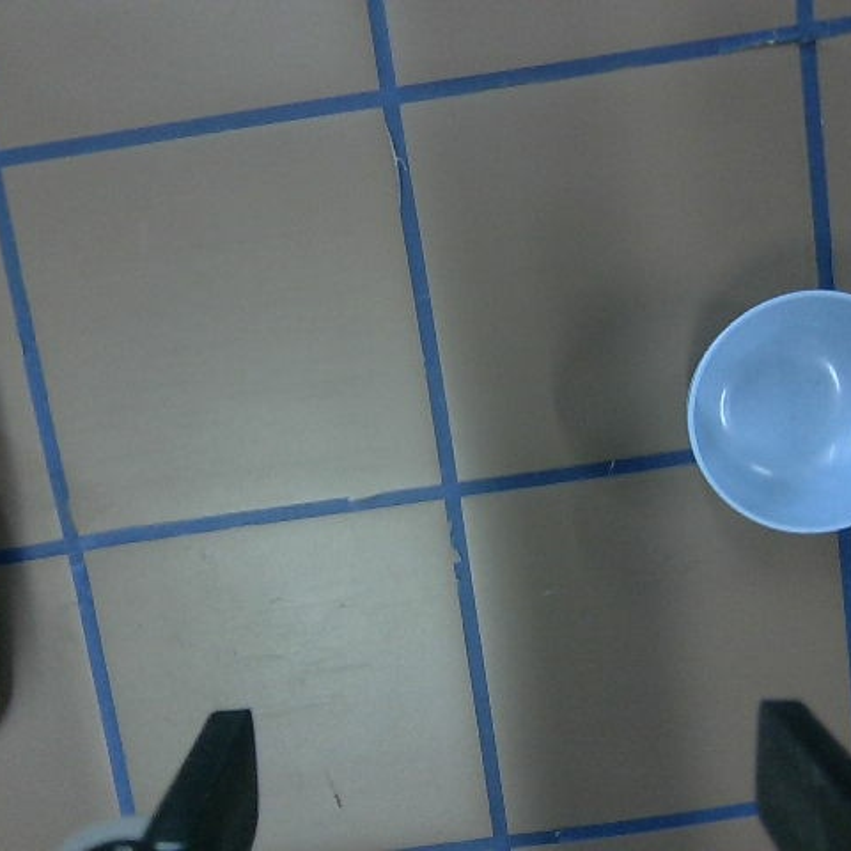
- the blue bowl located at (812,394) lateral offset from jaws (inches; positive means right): 8.2
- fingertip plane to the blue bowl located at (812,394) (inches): 13.3
